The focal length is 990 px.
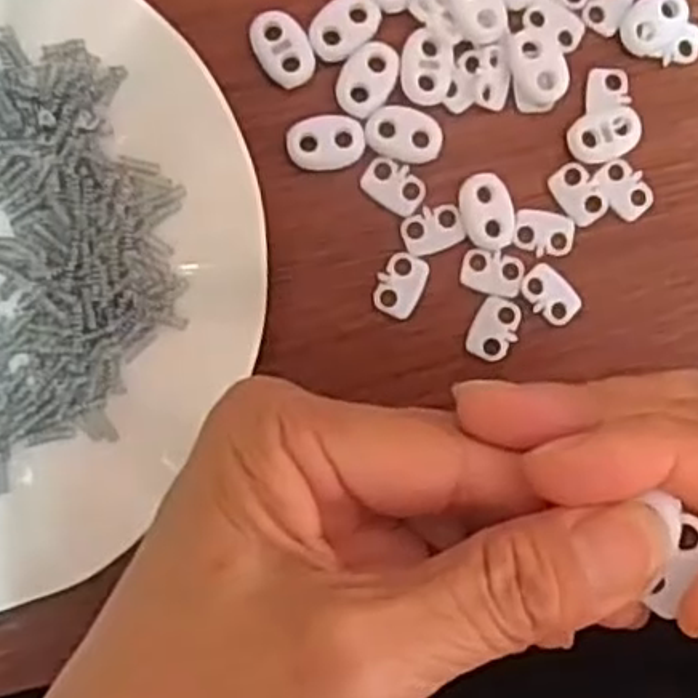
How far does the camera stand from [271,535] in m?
0.180

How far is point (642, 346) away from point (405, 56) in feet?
0.370

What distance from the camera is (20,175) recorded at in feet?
0.928

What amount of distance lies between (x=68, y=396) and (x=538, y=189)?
14.8 centimetres

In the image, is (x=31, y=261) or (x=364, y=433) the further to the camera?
(x=31, y=261)

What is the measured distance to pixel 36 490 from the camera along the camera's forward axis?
0.930ft

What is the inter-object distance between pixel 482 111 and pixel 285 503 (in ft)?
0.511

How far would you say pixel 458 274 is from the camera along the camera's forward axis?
0.963 feet

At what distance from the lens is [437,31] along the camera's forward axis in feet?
0.930

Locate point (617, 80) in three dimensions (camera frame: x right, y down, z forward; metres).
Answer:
(0.081, -0.081, 0.290)

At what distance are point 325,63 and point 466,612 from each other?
17.8 cm

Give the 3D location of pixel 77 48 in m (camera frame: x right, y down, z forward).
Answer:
(-0.074, -0.083, 0.273)

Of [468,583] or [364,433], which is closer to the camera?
[468,583]

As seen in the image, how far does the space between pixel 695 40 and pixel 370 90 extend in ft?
0.330

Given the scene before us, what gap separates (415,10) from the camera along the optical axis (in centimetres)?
28.3

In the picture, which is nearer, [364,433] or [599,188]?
[364,433]

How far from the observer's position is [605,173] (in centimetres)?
29.1

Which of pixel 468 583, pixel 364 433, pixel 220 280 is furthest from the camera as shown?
pixel 220 280

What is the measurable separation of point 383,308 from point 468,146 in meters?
0.055

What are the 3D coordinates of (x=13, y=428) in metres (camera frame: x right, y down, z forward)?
(-0.093, 0.022, 0.287)

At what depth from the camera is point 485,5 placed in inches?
11.15

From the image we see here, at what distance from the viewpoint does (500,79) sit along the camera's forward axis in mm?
289

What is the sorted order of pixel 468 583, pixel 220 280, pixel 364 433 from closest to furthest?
pixel 468 583 < pixel 364 433 < pixel 220 280
